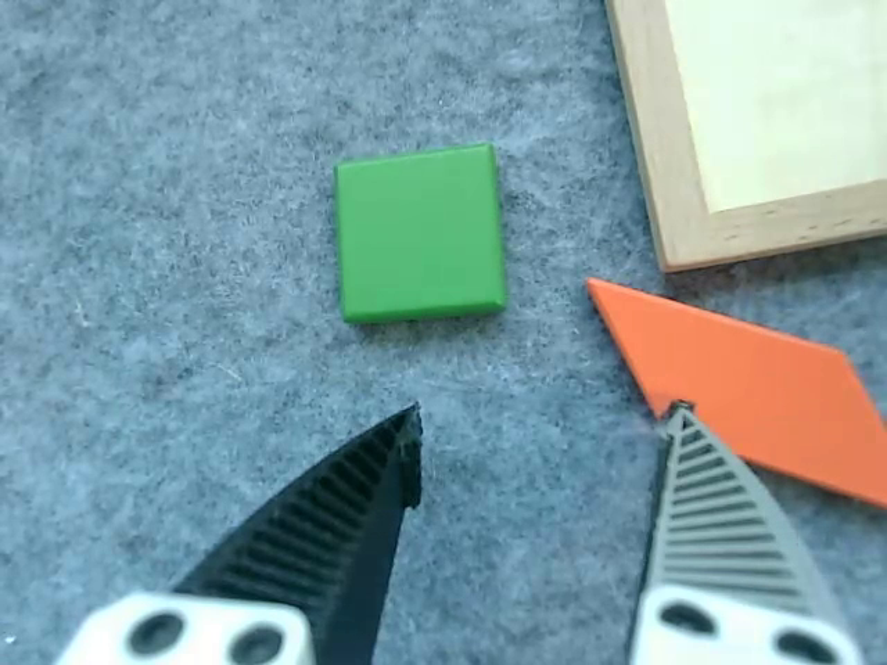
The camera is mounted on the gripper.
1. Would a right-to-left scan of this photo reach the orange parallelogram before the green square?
yes
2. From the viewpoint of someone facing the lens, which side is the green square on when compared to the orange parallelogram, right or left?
right
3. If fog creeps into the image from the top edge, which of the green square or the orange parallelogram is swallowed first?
the green square
